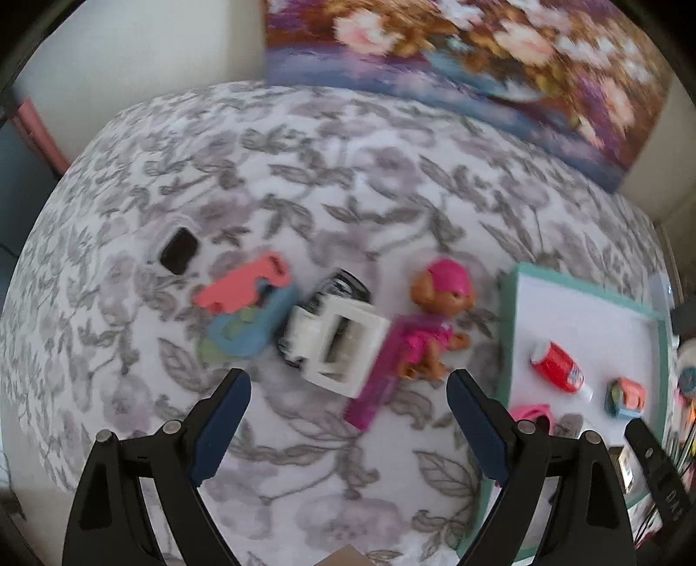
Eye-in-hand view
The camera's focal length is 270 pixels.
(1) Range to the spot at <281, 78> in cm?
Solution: ~29.5 cm
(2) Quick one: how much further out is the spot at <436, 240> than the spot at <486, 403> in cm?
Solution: ~12.5 cm
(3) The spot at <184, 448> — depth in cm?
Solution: ~6.1 cm
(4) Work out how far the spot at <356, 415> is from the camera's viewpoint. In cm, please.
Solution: ~15.5 cm
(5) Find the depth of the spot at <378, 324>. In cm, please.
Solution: ~14.3 cm
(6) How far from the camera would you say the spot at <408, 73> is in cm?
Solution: ~25.1 cm
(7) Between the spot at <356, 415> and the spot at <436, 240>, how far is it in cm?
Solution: ~14.6 cm
